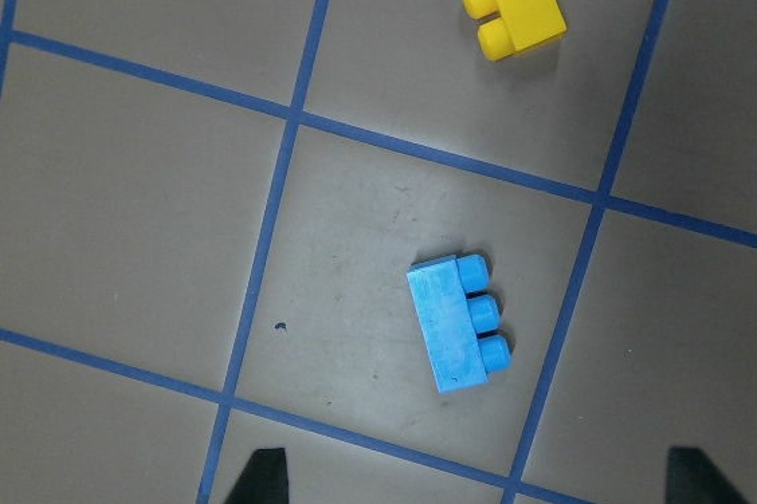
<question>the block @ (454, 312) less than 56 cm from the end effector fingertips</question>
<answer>Yes</answer>
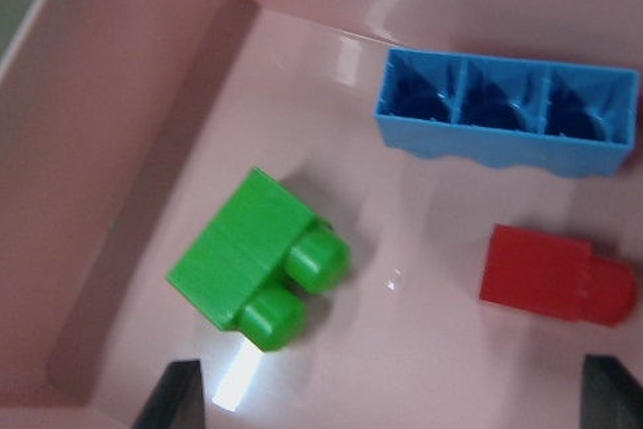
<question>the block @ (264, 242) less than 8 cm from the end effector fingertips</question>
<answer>No</answer>
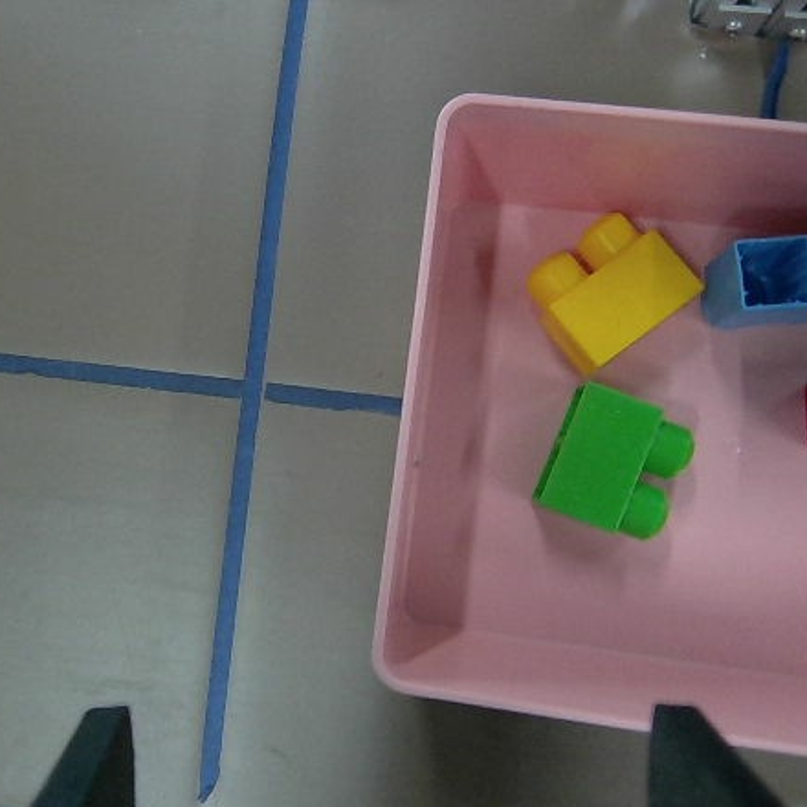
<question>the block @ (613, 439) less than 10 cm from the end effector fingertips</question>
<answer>No</answer>
